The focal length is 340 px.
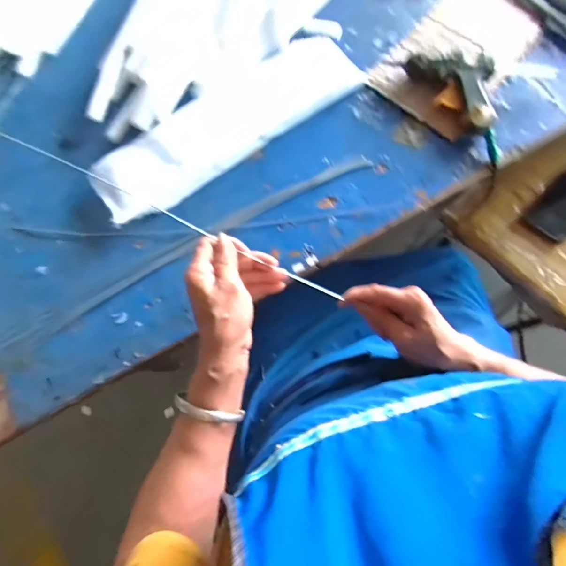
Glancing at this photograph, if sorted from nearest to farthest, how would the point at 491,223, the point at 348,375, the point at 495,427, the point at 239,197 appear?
the point at 495,427
the point at 348,375
the point at 239,197
the point at 491,223

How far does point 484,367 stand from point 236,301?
0.240m

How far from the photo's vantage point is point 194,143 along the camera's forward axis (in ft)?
1.420

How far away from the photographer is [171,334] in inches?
15.15

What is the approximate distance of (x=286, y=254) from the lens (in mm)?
401

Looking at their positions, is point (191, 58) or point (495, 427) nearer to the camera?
point (495, 427)

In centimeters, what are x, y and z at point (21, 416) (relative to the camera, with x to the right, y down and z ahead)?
(-27.8, 14.2, 36.1)

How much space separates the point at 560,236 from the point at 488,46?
340mm

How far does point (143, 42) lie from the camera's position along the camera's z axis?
0.461m

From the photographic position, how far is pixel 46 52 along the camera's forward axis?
19.03 inches

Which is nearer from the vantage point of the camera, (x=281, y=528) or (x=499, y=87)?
(x=281, y=528)

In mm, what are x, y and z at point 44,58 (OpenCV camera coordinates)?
(-340, -320, 483)

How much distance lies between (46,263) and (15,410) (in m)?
0.168

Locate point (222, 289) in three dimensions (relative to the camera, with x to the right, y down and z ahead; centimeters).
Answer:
(-5.1, 0.5, 28.5)

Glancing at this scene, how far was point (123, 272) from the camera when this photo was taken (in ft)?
1.359

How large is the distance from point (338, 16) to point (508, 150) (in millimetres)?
300

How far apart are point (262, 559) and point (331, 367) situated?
24.8 cm

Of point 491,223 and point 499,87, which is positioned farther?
point 491,223

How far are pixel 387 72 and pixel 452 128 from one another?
0.122m

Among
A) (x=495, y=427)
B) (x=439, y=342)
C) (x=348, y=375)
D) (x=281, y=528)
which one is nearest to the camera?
(x=281, y=528)

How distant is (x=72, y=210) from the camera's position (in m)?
0.422

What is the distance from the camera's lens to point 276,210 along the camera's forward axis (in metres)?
0.430

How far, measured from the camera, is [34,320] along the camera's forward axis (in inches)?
15.63
